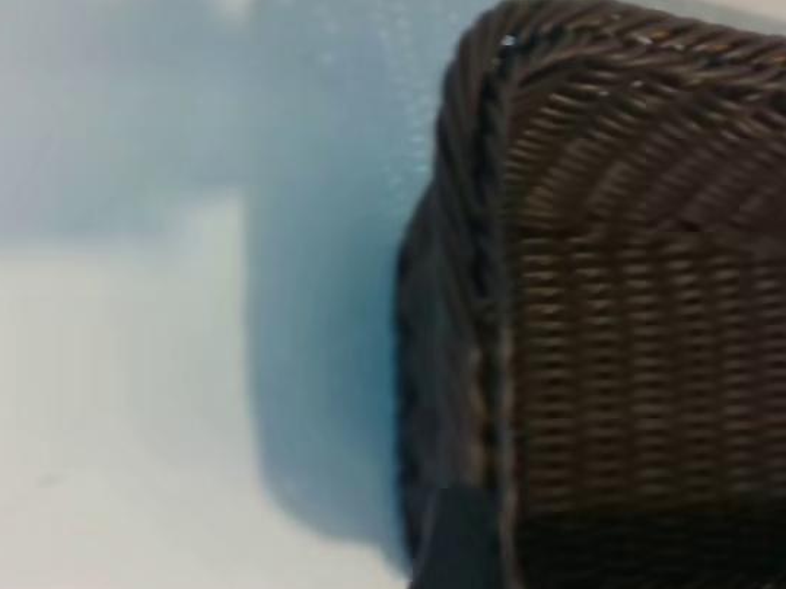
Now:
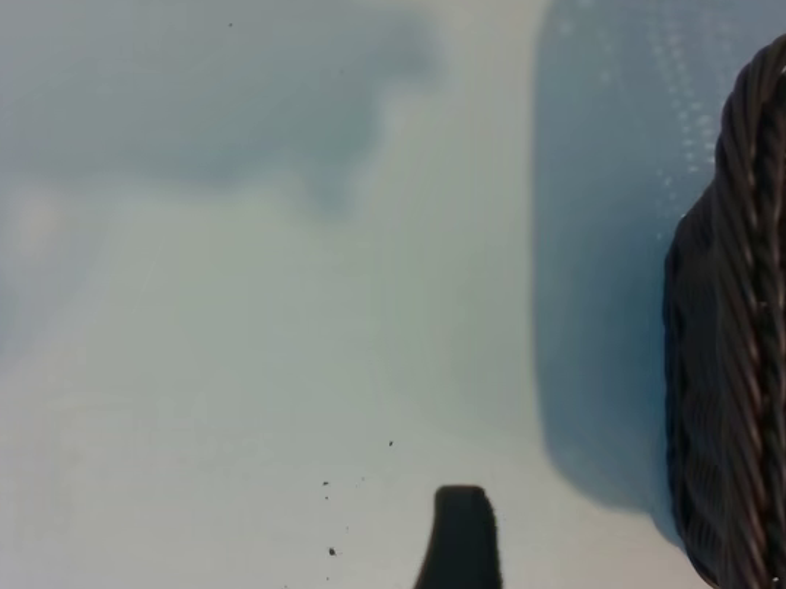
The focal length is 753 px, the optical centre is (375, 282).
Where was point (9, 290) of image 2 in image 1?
out of view
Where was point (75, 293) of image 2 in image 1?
out of view
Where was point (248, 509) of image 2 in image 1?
out of view
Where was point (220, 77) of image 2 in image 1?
out of view
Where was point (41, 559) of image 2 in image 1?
out of view
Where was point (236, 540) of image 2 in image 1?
out of view
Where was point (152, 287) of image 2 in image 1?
out of view
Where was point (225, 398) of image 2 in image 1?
out of view
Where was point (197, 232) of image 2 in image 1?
out of view
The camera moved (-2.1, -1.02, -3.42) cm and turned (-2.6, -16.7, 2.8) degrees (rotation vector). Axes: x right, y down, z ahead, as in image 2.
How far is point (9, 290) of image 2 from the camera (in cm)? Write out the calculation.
In image 1: out of view, so can't triangulate
Depth by eye ≈ 20.9 cm
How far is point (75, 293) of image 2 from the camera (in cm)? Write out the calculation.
In image 1: out of view, so can't triangulate
Depth by eye ≈ 21.2 cm
